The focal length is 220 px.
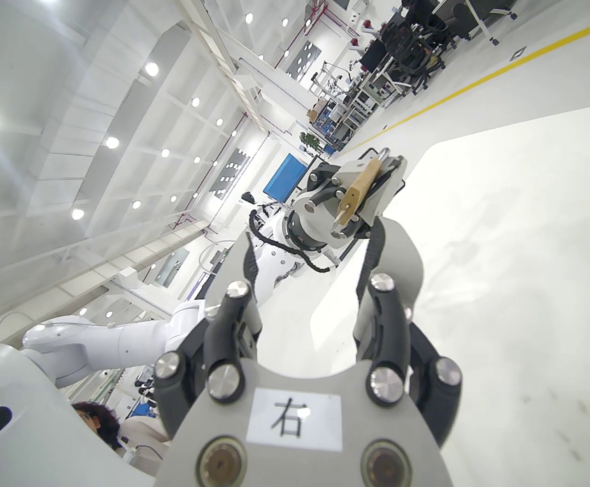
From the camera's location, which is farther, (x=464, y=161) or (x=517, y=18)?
(x=517, y=18)

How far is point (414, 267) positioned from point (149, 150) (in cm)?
615.8

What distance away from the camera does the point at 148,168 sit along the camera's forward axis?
5026mm

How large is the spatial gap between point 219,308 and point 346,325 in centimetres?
43.6

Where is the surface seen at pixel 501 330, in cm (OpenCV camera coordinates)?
(20.9, 10.3, 22.6)

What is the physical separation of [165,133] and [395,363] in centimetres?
634.2

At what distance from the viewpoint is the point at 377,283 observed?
0.10m

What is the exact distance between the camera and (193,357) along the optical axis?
8.6cm

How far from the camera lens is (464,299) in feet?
0.93

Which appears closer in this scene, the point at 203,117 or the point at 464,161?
the point at 464,161

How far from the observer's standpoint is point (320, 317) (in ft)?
1.98

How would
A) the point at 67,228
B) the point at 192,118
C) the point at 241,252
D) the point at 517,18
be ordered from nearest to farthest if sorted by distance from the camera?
the point at 241,252, the point at 517,18, the point at 67,228, the point at 192,118

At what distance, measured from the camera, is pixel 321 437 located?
58 millimetres

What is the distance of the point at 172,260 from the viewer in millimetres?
6860

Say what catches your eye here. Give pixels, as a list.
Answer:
- shackle (384,151)
- key (340,215)

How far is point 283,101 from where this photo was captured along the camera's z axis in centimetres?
617.8

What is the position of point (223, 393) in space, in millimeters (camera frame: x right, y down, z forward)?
(-25, 50, 66)

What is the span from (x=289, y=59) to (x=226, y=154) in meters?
3.50
